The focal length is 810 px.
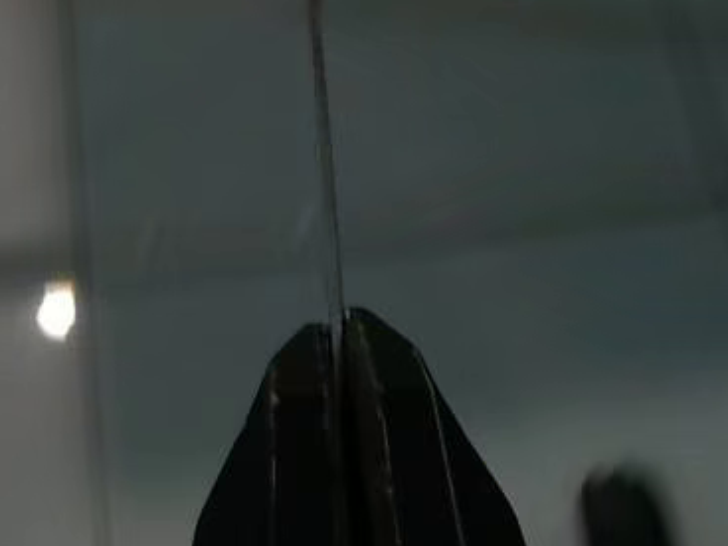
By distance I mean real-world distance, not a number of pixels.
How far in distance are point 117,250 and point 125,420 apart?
0.523ft

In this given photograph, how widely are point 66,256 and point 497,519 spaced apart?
0.721m

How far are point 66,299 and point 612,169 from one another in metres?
0.561

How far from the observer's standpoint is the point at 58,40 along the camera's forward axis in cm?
79.6

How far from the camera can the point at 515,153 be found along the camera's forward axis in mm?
849

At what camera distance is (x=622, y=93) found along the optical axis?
870 millimetres

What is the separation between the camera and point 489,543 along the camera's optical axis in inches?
3.07

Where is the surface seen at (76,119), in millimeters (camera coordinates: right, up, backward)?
(-288, 154, -779)

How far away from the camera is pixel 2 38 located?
2.599ft

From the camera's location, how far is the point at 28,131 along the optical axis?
772mm

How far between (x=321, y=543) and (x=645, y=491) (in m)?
0.711

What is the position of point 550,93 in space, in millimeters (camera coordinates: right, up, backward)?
(193, 188, -861)

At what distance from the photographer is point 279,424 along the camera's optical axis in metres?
0.082

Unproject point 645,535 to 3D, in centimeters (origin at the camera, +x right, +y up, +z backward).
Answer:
(23.0, -21.5, -70.5)

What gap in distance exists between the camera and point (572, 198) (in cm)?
84.6

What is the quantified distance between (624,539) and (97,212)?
54.6 centimetres

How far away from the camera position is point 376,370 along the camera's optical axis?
0.093 metres
